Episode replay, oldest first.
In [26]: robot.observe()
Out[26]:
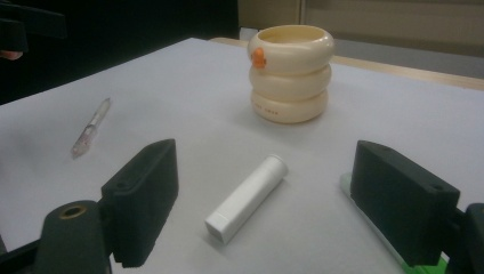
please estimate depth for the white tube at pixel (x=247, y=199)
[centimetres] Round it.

20

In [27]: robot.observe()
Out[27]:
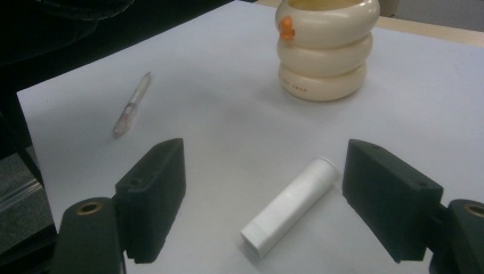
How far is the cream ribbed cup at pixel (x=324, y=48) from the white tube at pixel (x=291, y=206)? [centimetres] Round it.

15

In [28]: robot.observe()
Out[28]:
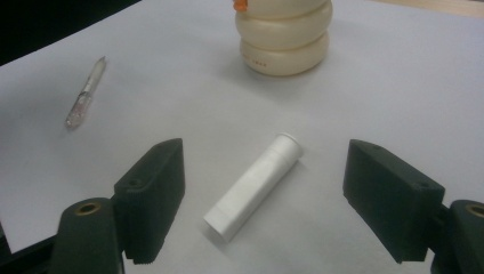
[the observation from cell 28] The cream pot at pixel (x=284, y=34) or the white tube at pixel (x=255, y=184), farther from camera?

cream pot

